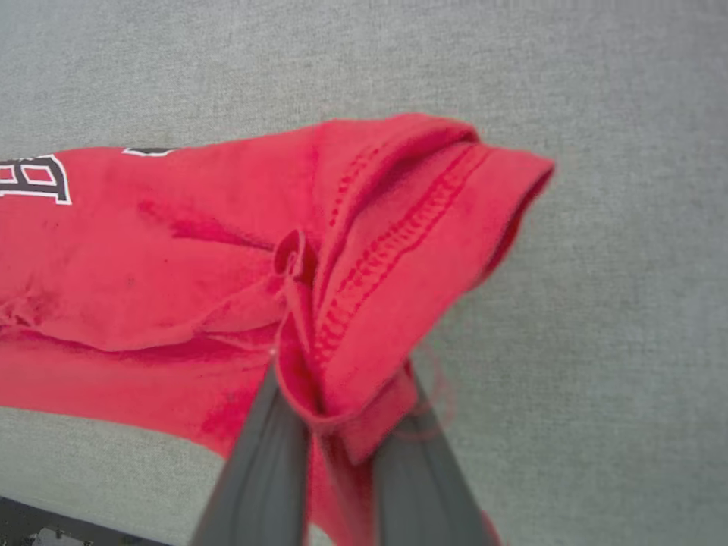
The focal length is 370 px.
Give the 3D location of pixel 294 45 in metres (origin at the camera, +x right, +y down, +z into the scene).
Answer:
(-0.035, -0.116, 0.182)

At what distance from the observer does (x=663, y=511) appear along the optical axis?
135 mm

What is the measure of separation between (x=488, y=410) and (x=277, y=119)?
6.30 inches

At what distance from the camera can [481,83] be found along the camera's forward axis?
164 mm

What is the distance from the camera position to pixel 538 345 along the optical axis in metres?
0.148

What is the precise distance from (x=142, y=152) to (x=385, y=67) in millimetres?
128

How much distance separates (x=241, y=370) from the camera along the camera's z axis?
0.157 metres

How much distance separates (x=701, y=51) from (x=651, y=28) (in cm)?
2.2

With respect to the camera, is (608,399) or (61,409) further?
(61,409)

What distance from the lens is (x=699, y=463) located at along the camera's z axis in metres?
0.134

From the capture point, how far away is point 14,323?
0.175m

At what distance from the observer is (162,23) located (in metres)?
0.201

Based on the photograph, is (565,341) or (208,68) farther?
(208,68)

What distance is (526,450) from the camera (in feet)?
0.475

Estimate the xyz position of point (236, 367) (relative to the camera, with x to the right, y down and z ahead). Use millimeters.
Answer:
(-56, 41, 157)

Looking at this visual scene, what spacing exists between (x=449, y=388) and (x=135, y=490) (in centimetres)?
16.6

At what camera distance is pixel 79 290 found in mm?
173

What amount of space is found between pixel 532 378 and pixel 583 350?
21 mm

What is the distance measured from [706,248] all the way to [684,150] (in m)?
0.039

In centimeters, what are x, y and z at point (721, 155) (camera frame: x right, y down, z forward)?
(13.7, -4.5, 14.5)

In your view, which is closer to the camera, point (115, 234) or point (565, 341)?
point (565, 341)
